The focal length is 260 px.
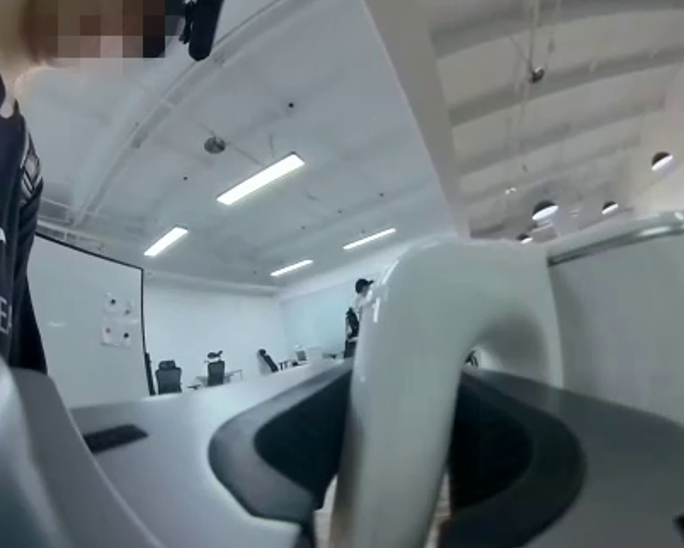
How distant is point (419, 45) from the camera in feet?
2.77

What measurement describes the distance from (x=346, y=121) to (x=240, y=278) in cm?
494.1

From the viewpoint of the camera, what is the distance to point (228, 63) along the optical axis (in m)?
1.92

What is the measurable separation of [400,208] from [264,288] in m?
4.33

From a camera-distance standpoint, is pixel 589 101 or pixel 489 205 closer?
pixel 589 101

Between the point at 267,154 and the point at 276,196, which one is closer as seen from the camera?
the point at 267,154

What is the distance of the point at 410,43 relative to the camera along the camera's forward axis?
32.93 inches

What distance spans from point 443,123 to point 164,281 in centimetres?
637.7

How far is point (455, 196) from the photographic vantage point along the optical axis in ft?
8.21

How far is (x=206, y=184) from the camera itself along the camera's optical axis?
4.03 meters

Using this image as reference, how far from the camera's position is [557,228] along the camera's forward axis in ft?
18.33

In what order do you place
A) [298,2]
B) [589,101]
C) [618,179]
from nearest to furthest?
[298,2] < [589,101] < [618,179]

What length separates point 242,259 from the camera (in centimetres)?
702.5

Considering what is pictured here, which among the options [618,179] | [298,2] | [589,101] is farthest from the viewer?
[618,179]

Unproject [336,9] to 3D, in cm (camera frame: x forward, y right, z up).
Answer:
(168.7, -20.4, 241.7)

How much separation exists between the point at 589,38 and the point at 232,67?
4804 mm

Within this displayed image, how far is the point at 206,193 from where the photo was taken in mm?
4249

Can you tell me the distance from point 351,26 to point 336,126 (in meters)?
1.49

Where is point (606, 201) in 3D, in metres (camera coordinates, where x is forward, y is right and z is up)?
(4.664, 7.385, 1.827)

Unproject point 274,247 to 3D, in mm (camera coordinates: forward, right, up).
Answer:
(7065, -1831, 686)

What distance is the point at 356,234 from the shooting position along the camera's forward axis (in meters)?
6.73

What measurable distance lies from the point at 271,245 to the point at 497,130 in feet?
19.66
